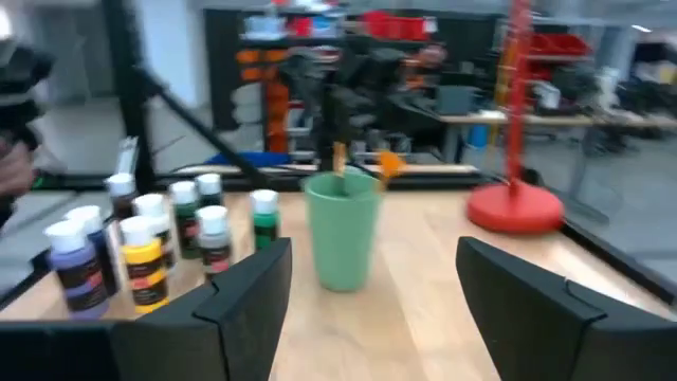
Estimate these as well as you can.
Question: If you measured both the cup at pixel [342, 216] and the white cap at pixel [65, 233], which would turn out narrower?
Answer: the white cap

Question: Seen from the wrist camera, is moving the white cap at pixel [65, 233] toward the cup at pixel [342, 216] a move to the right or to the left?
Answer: right

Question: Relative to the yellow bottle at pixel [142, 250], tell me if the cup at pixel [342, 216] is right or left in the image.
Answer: right

